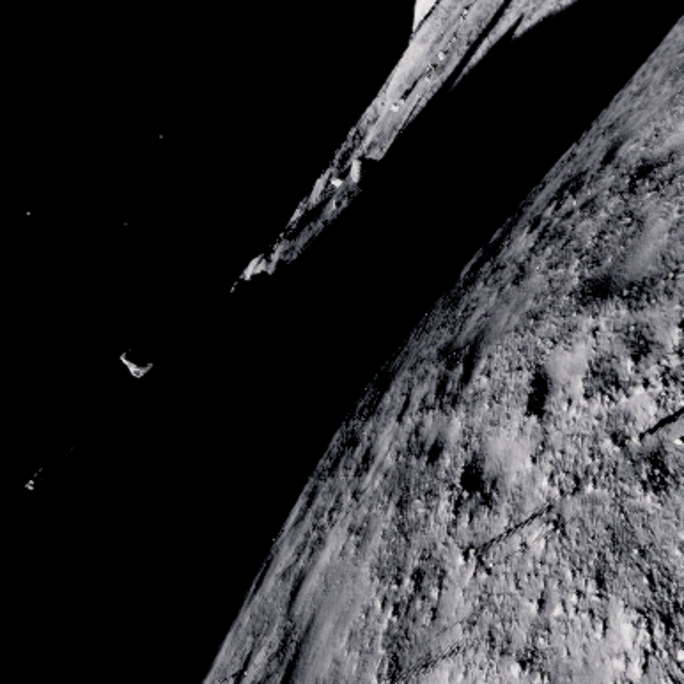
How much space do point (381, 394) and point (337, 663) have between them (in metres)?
6.23

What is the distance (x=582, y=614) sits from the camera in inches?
127

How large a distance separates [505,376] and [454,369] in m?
1.92

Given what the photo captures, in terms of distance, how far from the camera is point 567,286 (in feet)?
19.9

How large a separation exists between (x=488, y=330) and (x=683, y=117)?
3.54m

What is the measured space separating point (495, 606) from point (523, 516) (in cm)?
63

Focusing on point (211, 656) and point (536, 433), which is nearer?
point (536, 433)

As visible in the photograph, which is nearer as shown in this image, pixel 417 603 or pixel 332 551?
pixel 417 603

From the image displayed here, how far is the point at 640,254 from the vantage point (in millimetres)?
4919

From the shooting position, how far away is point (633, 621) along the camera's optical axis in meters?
2.87

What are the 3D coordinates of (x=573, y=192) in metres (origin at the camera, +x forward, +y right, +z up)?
(9.07, 3.90, 2.53)

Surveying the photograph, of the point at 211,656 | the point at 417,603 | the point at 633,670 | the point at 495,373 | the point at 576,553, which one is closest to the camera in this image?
the point at 633,670

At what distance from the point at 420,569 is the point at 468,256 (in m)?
11.7

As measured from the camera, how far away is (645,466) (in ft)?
10.4

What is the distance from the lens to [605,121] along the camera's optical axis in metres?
12.6

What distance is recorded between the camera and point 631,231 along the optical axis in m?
5.49

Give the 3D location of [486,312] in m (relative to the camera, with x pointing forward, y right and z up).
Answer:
(8.54, 2.23, 0.49)

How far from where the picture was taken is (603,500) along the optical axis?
11.6 ft

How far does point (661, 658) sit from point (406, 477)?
4.53 m

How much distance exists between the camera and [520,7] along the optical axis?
55.6 m

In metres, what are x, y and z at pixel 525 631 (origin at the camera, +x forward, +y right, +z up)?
(3.59, 1.11, -1.67)

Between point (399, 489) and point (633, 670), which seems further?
point (399, 489)

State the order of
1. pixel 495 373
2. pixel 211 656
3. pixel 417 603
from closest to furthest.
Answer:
pixel 417 603, pixel 495 373, pixel 211 656
